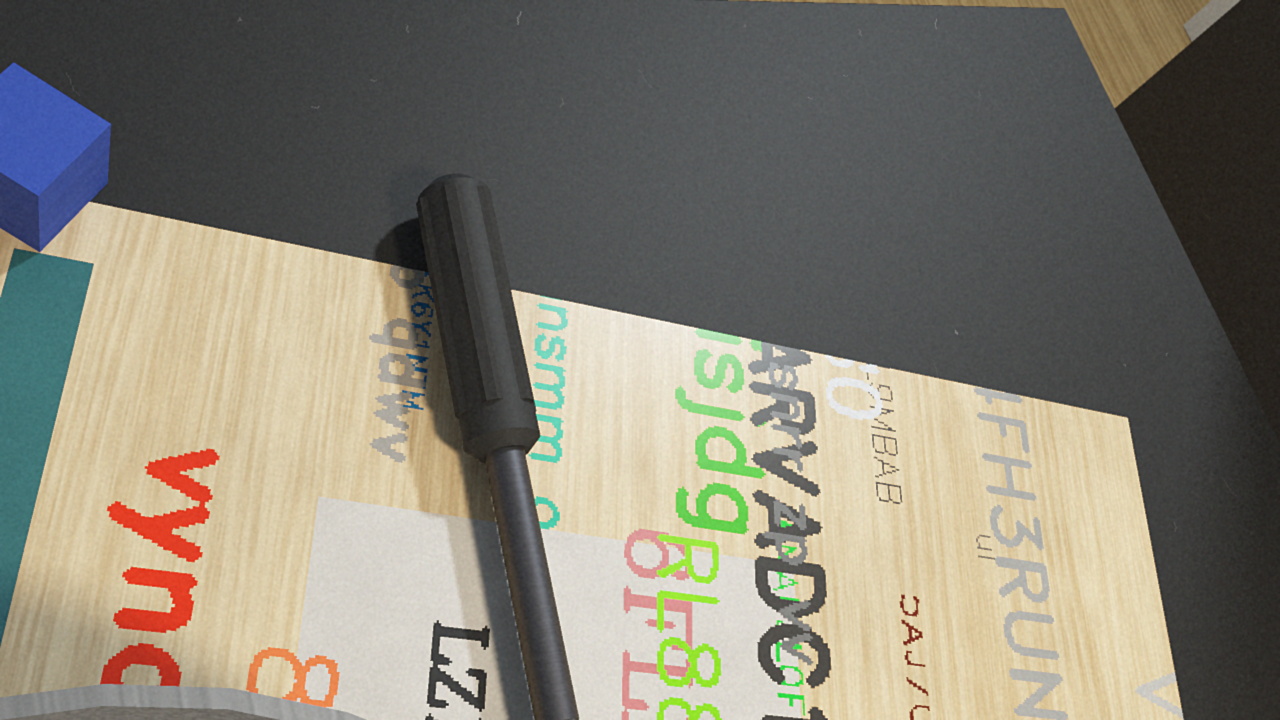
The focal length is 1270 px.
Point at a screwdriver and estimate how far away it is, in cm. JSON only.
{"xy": [496, 412], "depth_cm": 28.0}
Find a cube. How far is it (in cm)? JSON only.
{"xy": [46, 157], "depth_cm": 26.0}
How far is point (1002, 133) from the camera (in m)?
0.42
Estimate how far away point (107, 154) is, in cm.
27.7
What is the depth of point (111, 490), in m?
0.26
